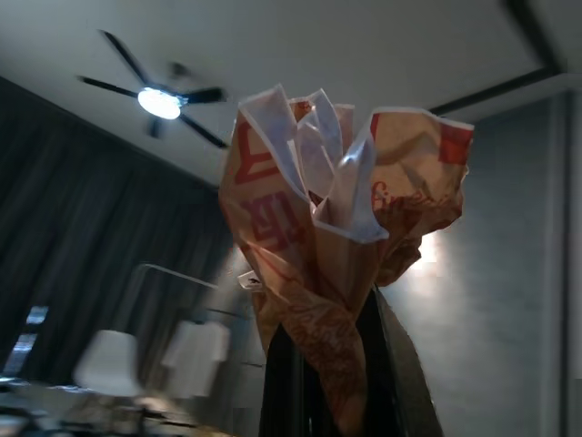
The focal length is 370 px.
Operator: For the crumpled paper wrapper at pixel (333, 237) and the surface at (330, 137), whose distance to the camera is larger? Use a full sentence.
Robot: Of the crumpled paper wrapper at pixel (333, 237) and the surface at (330, 137), the one farther from the camera is the surface at (330, 137).
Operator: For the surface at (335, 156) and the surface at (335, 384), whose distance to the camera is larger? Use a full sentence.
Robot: Of the surface at (335, 156) and the surface at (335, 384), the one farther from the camera is the surface at (335, 156).
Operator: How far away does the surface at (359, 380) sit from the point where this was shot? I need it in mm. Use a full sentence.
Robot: From the viewpoint of this photo, the surface at (359, 380) is 65 mm away.
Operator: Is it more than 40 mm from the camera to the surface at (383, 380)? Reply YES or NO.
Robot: YES
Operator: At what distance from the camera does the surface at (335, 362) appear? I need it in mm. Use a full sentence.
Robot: Judging by eye, the surface at (335, 362) is 65 mm from the camera.
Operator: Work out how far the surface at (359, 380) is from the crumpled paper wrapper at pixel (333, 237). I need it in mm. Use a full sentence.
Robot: The distance from the surface at (359, 380) to the crumpled paper wrapper at pixel (333, 237) is 26 mm.
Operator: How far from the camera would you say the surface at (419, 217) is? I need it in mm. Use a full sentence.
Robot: The distance between the lens and the surface at (419, 217) is 81 mm.
